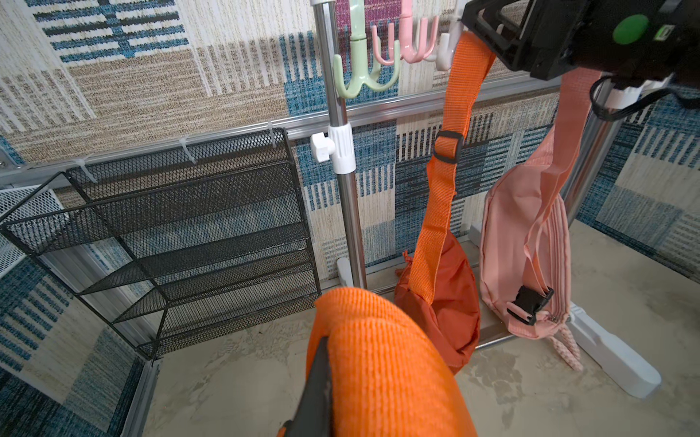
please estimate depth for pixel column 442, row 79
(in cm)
roughly 48.2 cm

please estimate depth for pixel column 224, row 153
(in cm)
roughly 39.0 cm

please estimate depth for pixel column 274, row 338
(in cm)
roughly 52.4 cm

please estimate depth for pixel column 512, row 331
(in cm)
roughly 42.0 cm

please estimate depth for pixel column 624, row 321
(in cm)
roughly 46.9 cm

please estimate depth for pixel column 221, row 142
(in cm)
roughly 37.9 cm

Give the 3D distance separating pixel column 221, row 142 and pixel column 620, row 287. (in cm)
roughly 84.0 cm

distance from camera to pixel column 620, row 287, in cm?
roughly 52.6 cm

